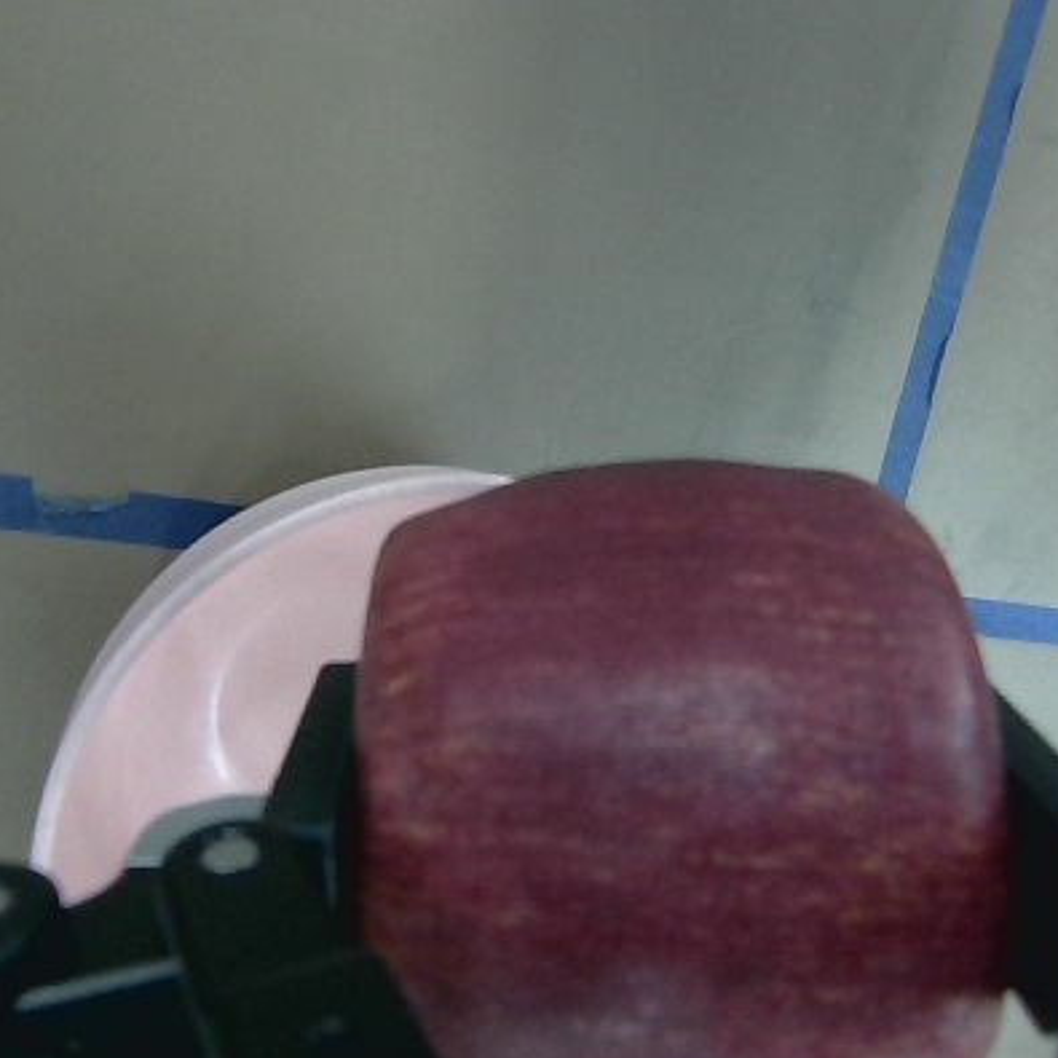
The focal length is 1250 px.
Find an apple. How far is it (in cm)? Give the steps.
Position in the image: (681, 767)
Edges: (360, 764), (1003, 764)
Span in pixels = 1003 − 360 = 643 px
Real span ≈ 6.4 cm
Depth = focal length × real span ÷ span in pixels = 1250 × 6.4 ÷ 643 = 12.4 cm
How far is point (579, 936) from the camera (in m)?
0.115
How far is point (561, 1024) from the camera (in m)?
0.115
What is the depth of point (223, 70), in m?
0.221
